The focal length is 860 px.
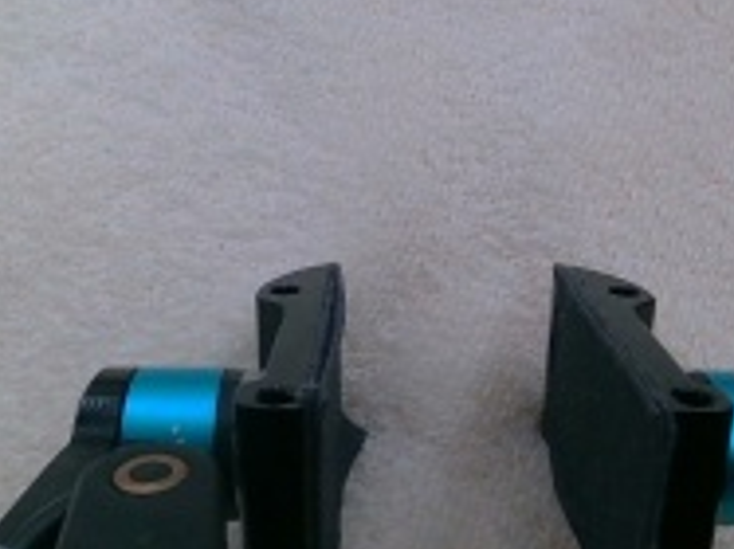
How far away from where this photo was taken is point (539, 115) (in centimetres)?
13.9

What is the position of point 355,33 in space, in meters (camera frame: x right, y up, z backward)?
(-0.002, 0.041, -0.145)

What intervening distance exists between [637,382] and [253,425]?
3.3 centimetres

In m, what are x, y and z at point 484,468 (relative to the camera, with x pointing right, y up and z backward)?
(0.015, -0.025, -0.110)

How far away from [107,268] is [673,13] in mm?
105

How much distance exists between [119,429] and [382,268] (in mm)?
54

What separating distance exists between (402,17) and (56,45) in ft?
0.191

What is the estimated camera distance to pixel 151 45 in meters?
0.143

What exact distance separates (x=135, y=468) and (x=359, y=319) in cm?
5.5

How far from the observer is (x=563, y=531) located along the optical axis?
4.06 inches

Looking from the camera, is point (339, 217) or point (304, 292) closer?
point (304, 292)

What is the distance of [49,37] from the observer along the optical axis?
143 mm

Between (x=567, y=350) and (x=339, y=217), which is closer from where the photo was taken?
(x=567, y=350)

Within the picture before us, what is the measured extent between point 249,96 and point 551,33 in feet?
0.174

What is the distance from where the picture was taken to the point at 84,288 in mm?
121

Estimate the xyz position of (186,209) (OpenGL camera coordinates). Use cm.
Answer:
(-2.7, 1.0, -12.8)

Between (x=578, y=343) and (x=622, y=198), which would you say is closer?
(x=578, y=343)

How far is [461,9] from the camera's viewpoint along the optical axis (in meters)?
0.149

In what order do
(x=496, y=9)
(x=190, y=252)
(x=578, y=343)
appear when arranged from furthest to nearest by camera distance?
(x=496, y=9) > (x=190, y=252) > (x=578, y=343)

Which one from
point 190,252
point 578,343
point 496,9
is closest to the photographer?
point 578,343

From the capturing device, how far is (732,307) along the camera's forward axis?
120mm

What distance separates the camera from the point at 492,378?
117 mm

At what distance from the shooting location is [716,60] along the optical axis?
14.5 cm
